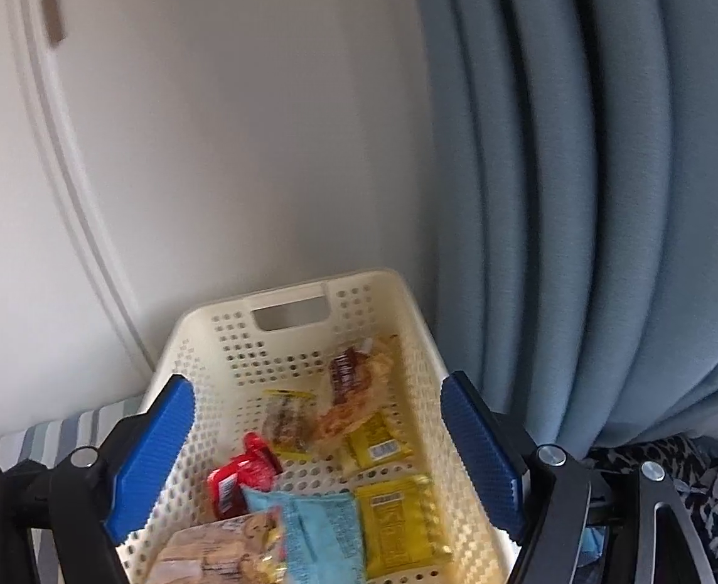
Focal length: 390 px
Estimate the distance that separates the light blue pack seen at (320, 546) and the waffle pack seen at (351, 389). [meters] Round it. Approximately 0.13 m.
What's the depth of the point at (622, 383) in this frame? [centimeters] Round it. I'd say 32 cm.
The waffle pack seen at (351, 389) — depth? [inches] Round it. Its depth is about 12 in.
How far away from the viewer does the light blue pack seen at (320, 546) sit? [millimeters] Close to 193 mm.
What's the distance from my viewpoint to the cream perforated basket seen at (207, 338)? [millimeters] Estimated at 330 mm.
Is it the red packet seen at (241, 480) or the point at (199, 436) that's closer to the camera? That would be the red packet seen at (241, 480).
